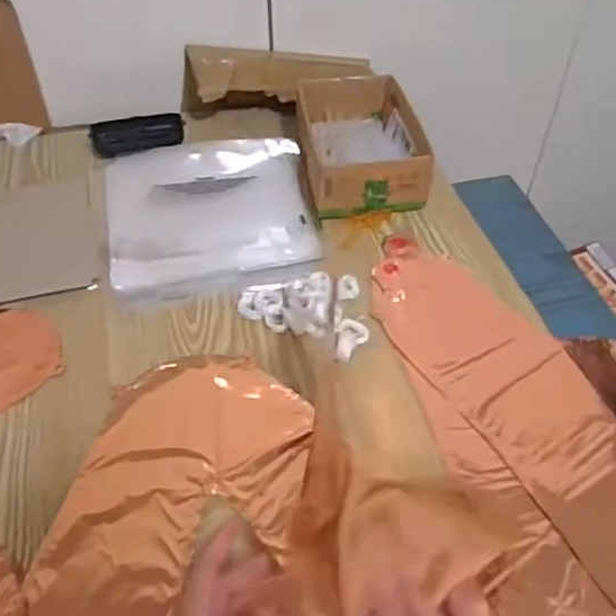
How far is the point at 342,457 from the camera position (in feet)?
1.526

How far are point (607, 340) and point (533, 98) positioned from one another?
20.42 inches

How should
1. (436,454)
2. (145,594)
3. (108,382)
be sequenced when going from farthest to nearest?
(108,382) → (436,454) → (145,594)

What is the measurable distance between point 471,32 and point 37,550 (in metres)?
0.831

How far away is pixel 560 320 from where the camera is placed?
623 millimetres

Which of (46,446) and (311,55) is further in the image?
(311,55)

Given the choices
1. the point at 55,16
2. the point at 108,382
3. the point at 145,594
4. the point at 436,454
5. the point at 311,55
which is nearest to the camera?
the point at 145,594

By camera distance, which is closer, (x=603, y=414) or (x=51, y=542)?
(x=51, y=542)

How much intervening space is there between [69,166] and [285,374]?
1.330ft

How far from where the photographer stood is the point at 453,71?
937 mm

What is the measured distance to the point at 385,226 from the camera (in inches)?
27.08

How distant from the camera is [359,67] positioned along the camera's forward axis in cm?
86.3

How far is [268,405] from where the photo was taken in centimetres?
53.2

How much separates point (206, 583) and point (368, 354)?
0.885 feet

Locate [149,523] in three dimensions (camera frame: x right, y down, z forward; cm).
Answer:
(-11.6, 15.7, 47.7)

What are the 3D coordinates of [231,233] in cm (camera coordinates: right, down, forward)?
(-8.0, -7.8, 66.4)

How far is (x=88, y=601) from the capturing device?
439mm

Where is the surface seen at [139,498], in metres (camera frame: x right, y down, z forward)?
(-0.127, 0.143, 0.490)

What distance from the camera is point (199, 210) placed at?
687 millimetres

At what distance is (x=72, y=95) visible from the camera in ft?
2.590

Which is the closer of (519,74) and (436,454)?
(436,454)

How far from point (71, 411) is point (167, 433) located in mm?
85

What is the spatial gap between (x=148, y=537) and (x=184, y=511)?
0.098 ft
